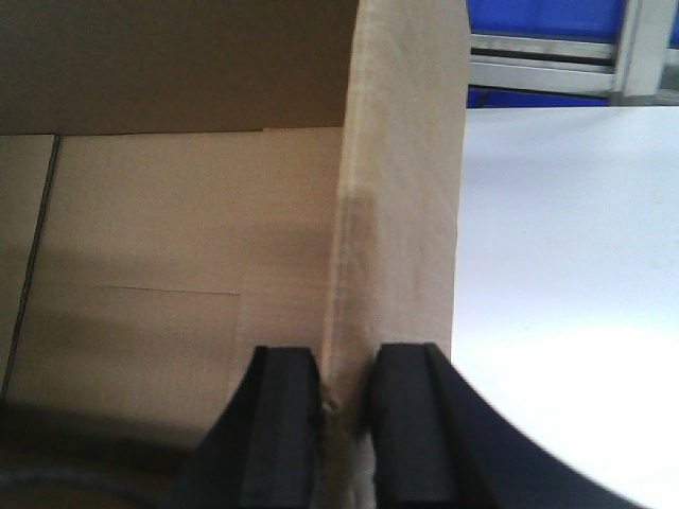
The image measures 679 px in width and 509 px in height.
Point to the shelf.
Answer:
[541, 66]

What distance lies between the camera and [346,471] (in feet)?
0.324

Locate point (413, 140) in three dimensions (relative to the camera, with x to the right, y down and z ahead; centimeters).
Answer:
(1.9, -2.5, 13.8)

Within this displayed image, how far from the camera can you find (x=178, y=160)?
399 millimetres

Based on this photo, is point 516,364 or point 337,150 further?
point 516,364

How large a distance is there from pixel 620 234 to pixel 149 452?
45.2cm

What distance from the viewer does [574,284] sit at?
513 millimetres

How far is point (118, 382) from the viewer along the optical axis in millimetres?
373

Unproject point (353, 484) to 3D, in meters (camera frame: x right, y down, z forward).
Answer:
(0.003, 0.048, 0.102)

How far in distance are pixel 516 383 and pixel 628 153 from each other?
26.9cm

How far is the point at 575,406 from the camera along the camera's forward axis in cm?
45.9

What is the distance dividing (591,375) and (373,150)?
0.446 meters

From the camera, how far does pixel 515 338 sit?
498 mm

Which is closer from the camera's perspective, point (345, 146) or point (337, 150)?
point (345, 146)

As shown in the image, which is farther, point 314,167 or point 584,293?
point 584,293

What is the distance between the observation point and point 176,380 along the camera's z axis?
361mm

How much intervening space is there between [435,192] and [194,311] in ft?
0.783

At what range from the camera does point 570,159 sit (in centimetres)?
55.7
